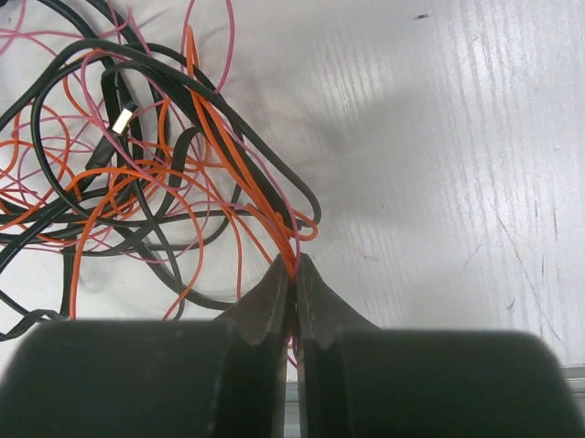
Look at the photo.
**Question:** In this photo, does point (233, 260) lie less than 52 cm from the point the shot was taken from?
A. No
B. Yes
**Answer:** B. Yes

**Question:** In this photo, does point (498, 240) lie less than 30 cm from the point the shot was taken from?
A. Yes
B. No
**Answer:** A. Yes

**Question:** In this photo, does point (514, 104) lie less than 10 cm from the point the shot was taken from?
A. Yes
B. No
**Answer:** B. No

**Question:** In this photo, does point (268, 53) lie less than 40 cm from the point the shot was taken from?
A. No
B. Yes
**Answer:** B. Yes

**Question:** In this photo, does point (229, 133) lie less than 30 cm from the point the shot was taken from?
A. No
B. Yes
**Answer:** B. Yes

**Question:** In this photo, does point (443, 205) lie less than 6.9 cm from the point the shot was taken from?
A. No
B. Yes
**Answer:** A. No

